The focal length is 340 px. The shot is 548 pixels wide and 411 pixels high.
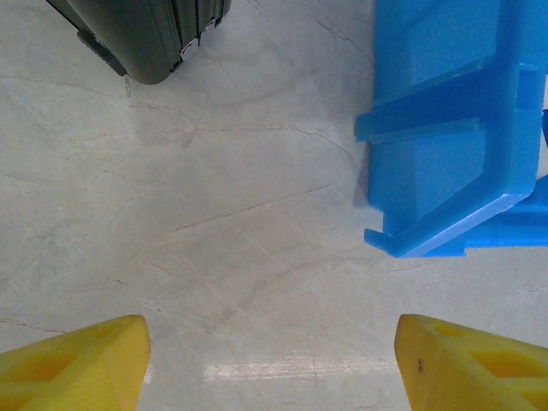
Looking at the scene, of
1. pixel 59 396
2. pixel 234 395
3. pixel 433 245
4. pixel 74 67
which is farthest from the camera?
pixel 234 395

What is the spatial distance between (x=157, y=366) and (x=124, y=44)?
0.17 m

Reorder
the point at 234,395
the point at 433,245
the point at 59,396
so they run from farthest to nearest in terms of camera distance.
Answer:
the point at 234,395 > the point at 433,245 > the point at 59,396

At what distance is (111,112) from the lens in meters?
0.18

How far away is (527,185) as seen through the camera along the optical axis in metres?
0.10

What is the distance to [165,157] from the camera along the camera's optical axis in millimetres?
187

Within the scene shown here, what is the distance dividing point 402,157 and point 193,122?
113 millimetres

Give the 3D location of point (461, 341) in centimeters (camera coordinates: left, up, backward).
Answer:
(-4.2, -2.9, -7.2)

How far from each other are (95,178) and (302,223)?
12.0 centimetres

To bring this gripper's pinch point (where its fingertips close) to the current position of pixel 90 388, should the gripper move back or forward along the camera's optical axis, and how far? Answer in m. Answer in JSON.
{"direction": "back", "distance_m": 0.028}

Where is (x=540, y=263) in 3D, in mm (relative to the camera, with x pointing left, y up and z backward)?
(-201, -42, -246)

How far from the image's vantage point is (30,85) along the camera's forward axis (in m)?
0.17

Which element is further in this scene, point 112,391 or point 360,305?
point 360,305

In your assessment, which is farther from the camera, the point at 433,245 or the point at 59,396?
the point at 433,245

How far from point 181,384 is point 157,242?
8.9cm

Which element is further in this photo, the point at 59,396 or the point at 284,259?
the point at 284,259

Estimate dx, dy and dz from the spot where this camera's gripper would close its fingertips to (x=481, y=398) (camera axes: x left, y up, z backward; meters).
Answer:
(-0.036, 0.002, 0.035)

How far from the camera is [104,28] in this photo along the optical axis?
100 millimetres

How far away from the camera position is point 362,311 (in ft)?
0.73

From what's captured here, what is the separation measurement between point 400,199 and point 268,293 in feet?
0.31

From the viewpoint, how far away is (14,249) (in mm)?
177

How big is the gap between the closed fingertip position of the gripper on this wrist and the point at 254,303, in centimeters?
11.7

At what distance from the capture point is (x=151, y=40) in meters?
0.12

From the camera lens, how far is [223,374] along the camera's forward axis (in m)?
0.21

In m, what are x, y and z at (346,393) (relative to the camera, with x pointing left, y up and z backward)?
(-0.052, -0.127, -0.226)

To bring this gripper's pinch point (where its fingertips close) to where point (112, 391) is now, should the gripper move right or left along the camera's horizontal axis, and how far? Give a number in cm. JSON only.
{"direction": "left", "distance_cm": 3.5}

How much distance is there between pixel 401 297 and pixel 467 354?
0.557 feet
